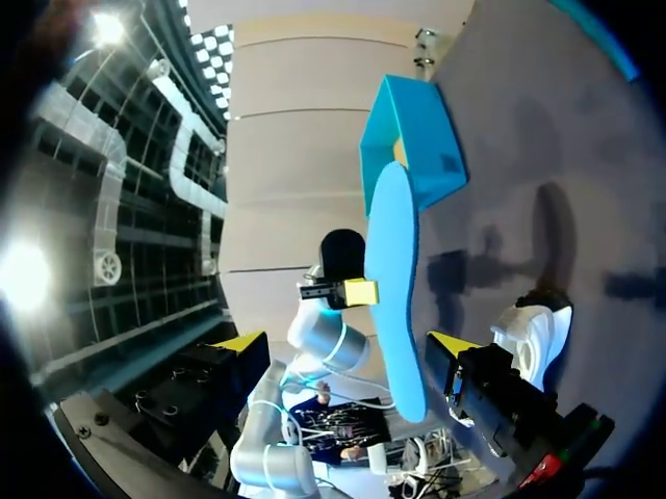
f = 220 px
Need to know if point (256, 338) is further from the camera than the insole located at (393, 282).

No.

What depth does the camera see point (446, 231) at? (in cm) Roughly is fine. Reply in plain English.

In camera coordinates, point (446, 231) has a depth of 49 cm.

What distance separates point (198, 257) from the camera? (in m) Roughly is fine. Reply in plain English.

Point (198, 257) is at a depth of 4.96 m.

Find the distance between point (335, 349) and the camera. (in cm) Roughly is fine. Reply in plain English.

Point (335, 349) sits 41 cm from the camera.

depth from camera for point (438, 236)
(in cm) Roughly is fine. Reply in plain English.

The distance between the lens and point (438, 236) is 54 cm.

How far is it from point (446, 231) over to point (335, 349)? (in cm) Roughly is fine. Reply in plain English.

The straight-line distance between point (446, 231) and point (335, 349) is 37 cm.

